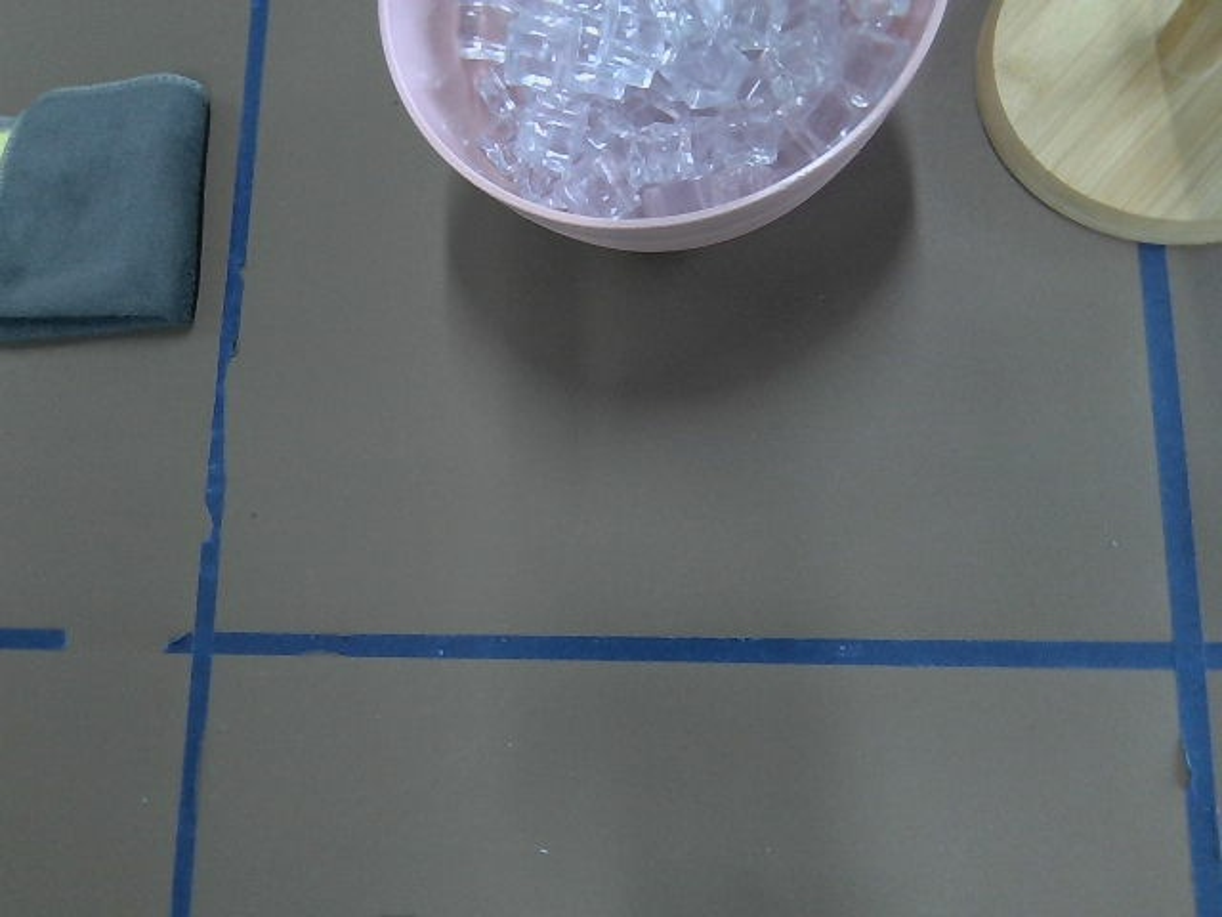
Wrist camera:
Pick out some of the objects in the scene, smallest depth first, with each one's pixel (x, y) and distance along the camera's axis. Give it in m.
1. pink bowl: [430, 83], 0.329 m
2. round wooden stand: [1110, 111], 0.343 m
3. dark gray folded cloth: [102, 186], 0.425 m

